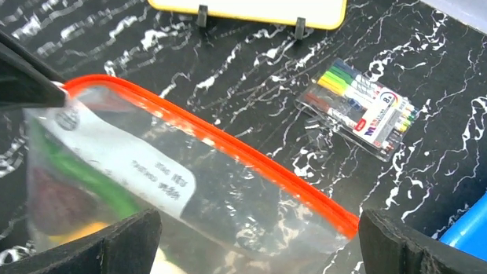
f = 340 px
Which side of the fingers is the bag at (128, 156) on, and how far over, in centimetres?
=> From here, 10.1 cm left.
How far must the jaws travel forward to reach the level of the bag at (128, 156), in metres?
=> Still 0.092 m.
